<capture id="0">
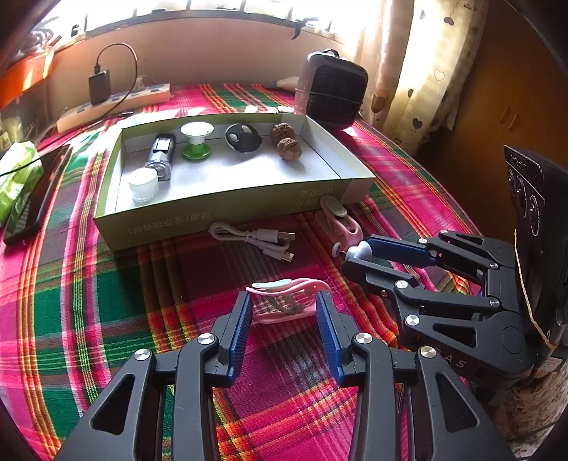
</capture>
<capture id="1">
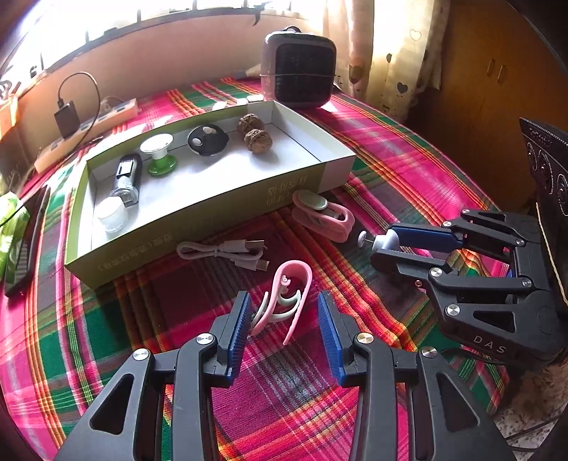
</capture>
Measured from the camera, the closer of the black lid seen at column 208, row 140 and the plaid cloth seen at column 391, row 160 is the black lid.
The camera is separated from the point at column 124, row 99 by 34 centimetres.
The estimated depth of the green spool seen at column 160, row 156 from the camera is 18 centimetres.
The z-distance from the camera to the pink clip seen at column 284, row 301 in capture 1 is 12 centimetres.
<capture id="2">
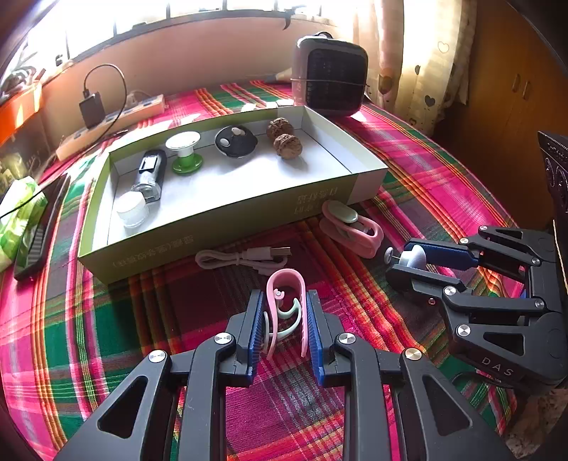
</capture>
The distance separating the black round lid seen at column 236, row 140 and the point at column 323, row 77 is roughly 17 centimetres.
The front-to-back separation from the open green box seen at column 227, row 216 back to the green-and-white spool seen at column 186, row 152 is 5 centimetres.
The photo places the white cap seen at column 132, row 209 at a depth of 14 centimetres.
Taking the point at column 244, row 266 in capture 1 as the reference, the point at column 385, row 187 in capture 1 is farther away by 7 centimetres.
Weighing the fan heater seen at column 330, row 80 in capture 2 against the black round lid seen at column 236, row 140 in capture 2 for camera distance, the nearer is the black round lid.
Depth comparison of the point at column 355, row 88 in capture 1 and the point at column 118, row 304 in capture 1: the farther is the point at column 355, row 88 in capture 1.
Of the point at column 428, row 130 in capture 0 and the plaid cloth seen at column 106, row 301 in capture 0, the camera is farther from the point at column 428, row 130 in capture 0.
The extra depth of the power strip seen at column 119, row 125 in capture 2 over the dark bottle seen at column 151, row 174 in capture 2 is 11 centimetres.
